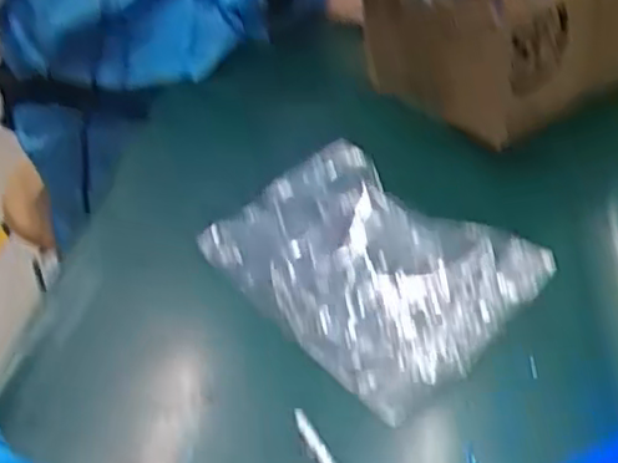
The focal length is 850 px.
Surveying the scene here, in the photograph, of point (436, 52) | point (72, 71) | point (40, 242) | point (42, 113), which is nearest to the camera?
point (436, 52)

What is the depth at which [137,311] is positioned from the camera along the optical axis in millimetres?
972

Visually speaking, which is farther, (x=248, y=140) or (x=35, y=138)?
(x=35, y=138)

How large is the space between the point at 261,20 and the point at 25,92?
0.326 metres

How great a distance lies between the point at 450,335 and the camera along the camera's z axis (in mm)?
442

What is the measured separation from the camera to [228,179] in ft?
2.851

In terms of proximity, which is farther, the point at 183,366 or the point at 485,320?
the point at 183,366

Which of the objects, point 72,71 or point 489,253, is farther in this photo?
point 72,71

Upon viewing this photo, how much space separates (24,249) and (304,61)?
0.482m

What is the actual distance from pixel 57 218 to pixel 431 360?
618 mm

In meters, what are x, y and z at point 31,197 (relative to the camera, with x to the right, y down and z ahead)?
(-0.339, -0.042, 1.042)

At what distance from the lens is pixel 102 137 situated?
2.939 ft

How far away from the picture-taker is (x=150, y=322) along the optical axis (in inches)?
38.07

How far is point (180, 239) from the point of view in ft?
3.052

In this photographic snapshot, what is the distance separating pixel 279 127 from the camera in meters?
0.823

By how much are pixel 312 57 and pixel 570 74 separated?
28.0 centimetres

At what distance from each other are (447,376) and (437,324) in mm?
29

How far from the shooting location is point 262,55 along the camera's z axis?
77.5 cm

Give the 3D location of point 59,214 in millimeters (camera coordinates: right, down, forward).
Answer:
(-277, -19, 943)

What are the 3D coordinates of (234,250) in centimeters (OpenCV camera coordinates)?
(-4.6, 1.2, 52.8)

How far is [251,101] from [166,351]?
0.323 meters

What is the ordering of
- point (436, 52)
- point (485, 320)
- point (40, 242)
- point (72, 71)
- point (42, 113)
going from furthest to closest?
point (40, 242)
point (42, 113)
point (72, 71)
point (436, 52)
point (485, 320)

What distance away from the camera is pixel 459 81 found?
598 mm
